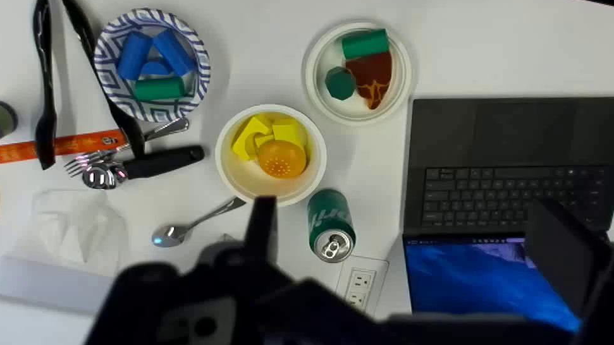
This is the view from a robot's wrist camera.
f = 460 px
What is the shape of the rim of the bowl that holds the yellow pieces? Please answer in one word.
Round
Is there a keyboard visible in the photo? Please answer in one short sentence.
Yes, a keyboard is visible.
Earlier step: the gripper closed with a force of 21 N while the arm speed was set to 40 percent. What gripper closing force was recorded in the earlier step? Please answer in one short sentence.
The recorded gripper closing force was 21 N.
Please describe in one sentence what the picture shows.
The picture shows a white tabletop seen from above, with bowls of colored objects, utensils, a beverage can and a laptop, and dark gripper parts in the foreground.
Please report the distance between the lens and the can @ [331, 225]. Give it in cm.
It's roughly 61.7 centimeters from the lens.
